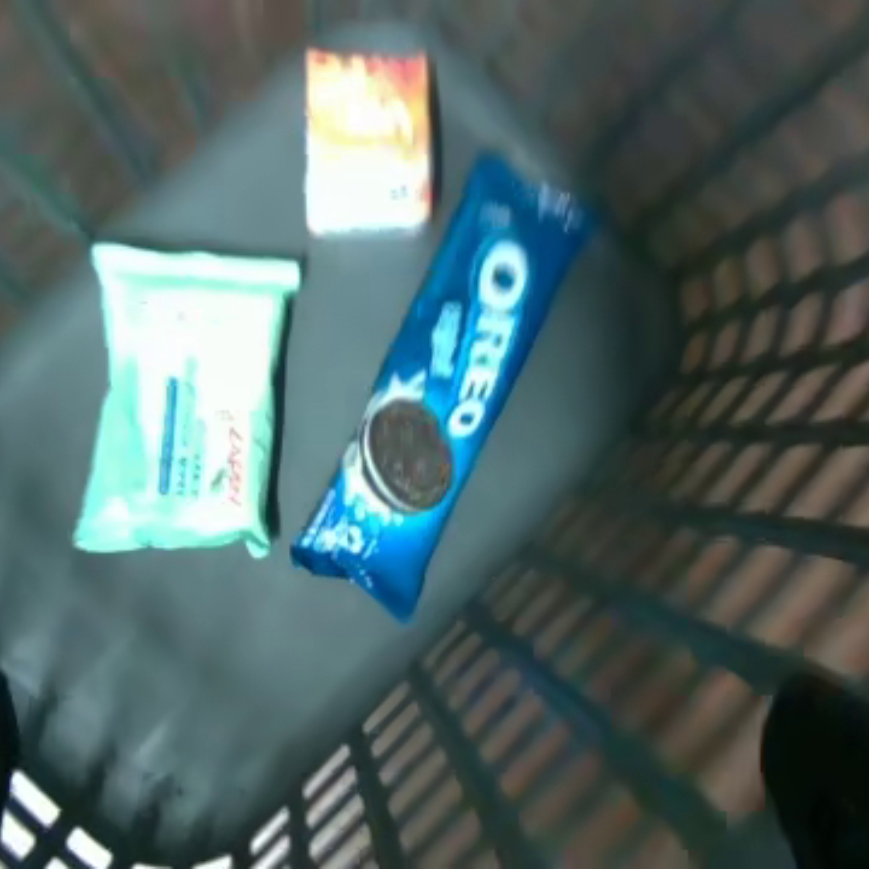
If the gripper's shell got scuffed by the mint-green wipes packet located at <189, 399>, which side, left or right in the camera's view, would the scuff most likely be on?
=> left
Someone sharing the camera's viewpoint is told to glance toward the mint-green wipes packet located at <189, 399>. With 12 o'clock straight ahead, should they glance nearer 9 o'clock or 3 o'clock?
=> 9 o'clock
